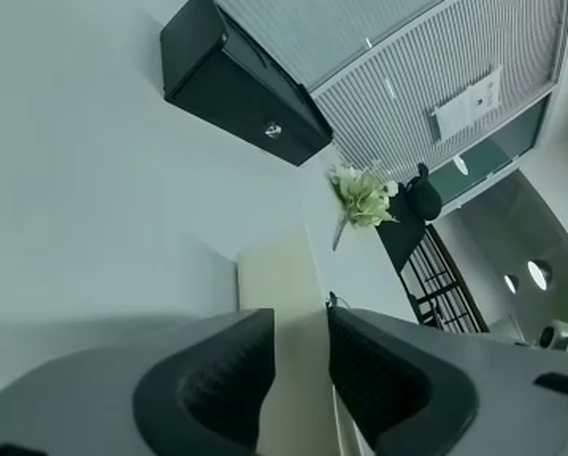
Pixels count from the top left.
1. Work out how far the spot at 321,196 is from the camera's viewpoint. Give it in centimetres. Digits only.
41.4
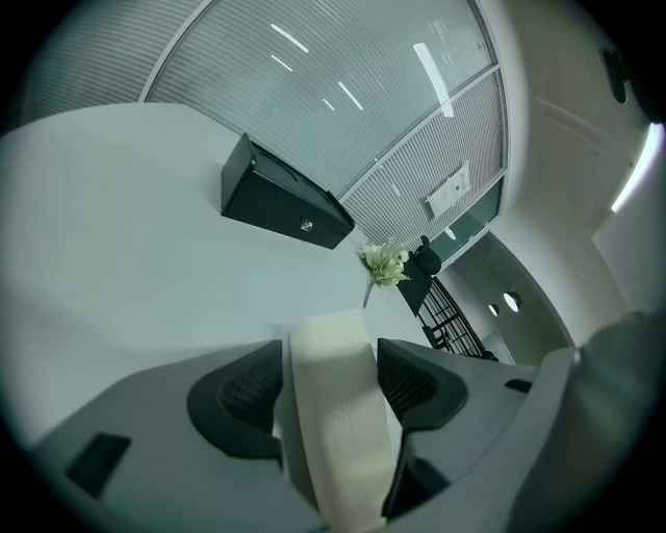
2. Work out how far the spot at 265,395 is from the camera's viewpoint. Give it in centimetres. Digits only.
6.3
